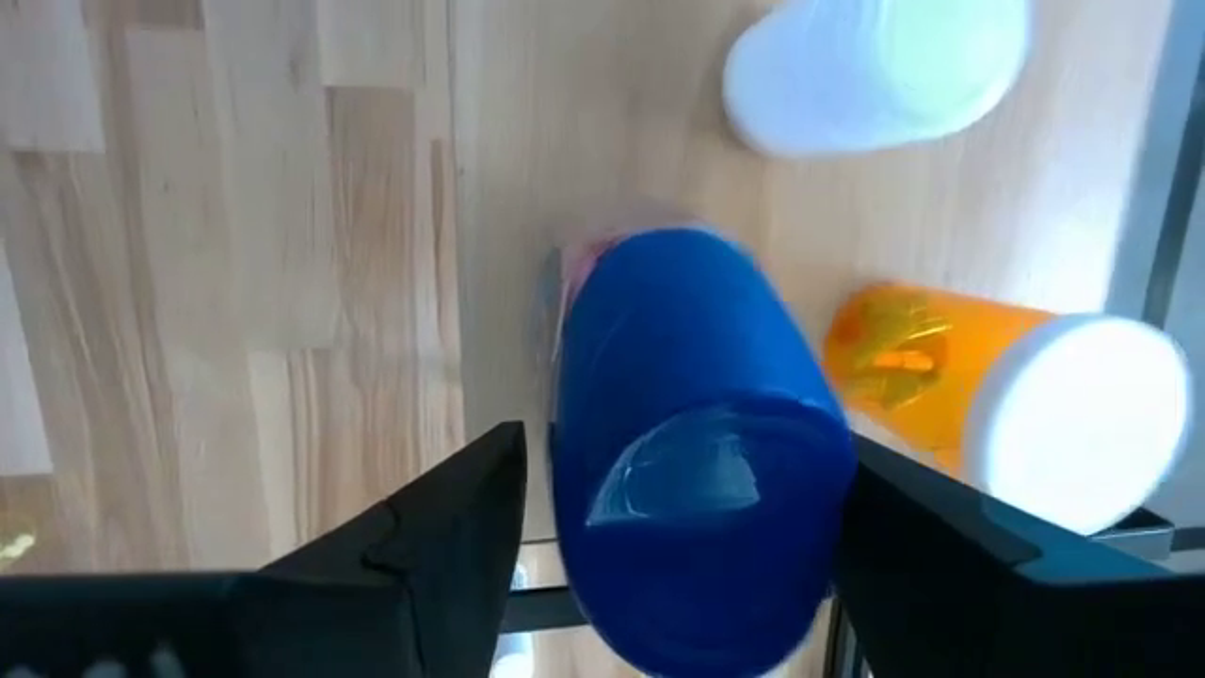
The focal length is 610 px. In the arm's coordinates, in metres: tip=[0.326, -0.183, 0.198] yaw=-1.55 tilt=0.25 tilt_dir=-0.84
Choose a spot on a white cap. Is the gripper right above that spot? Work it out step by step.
White cap: pixel (1077, 424)
Where the gripper would land: (673, 442)
Error right in the image ≈ 0.076 m
Error up in the image ≈ 0.001 m
Image right, in the arm's axes = (cos(yaw), sin(yaw)) = (cos(-1.55), sin(-1.55)) = (0.021, -1.000)
Image up, in the arm's axes = (-sin(yaw), cos(yaw)) = (1.000, 0.021)
Move = error right × image right + error up × image up = 0.076 × (0.021, -1.000) + 0.001 × (1.000, 0.021) = (0.003, -0.076) m
Goal = tip + move = (0.326, -0.183) + (0.003, -0.076) = (0.329, -0.259) m
Length of the move = √(0.003² + (-0.076)²) = 0.076 m
Lined up (within 0.02 m)? 0.076 ≥ 0.02, so no
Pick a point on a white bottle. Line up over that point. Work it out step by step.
White bottle: pixel (855, 74)
Where the gripper would land: (673, 442)
Error right in the image ≈ 0.031 m
Error up in the image ≈ 0.063 m
Image right, in the arm's axes = (cos(yaw), sin(yaw)) = (cos(-1.55), sin(-1.55)) = (0.021, -1.000)
Image up, in the arm's axes = (-sin(yaw), cos(yaw)) = (1.000, 0.021)
Move = error right × image right + error up × image up = 0.031 × (0.021, -1.000) + 0.063 × (1.000, 0.021) = (0.064, -0.030) m
Goal = tip + move = (0.326, -0.183) + (0.064, -0.030) = (0.390, -0.213) m
Length of the move = √(0.064² + (-0.030)²) = 0.071 m
Lined up before moving (within 0.02 m)? 0.071 ≥ 0.02, so no
